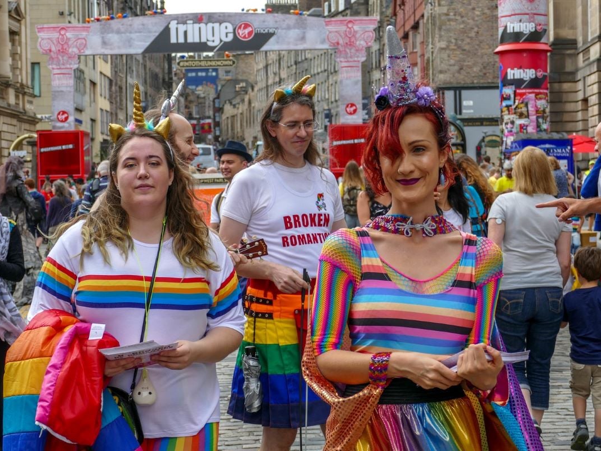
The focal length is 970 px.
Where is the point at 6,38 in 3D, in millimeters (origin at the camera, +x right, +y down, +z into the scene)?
(-12741, -8116, 41887)

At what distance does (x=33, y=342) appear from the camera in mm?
3039

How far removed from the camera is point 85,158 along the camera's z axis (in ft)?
91.4

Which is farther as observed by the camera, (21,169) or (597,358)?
(21,169)

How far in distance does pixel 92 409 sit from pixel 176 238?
712 mm

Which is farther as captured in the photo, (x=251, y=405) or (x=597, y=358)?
(x=597, y=358)

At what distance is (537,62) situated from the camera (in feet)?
78.5

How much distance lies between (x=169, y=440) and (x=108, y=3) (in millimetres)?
75089

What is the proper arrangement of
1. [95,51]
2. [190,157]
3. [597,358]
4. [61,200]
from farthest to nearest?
[95,51]
[61,200]
[597,358]
[190,157]

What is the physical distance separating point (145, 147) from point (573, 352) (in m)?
4.31

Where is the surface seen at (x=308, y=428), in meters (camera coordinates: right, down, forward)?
(0.06, 1.47, 7.02)

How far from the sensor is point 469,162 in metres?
8.22

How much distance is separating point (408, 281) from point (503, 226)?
4.17 m

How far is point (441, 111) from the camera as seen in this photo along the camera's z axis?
2.90 metres

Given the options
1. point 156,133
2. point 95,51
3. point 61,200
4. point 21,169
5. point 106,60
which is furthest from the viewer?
point 106,60

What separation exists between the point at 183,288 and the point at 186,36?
954 inches

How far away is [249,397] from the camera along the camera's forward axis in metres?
4.81

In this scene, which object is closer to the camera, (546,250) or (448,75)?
(546,250)

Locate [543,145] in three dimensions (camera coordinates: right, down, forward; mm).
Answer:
(4993, -1647, 19936)

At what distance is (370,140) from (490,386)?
816 mm

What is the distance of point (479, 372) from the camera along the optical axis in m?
2.53

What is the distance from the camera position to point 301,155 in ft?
16.7

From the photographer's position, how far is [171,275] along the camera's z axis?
3311 mm
